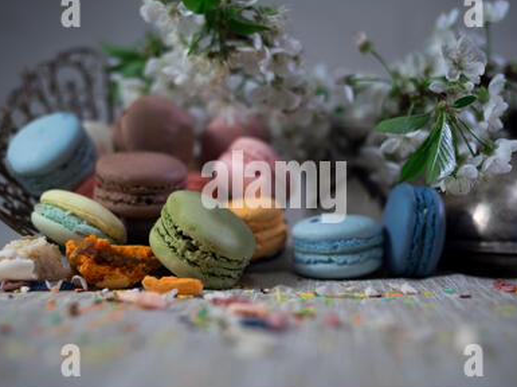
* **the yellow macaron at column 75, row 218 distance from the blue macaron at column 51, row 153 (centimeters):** 5
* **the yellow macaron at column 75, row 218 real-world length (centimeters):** 4
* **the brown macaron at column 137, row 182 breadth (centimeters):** 4
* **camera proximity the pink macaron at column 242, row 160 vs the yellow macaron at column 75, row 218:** yellow macaron
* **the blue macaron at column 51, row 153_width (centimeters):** 5
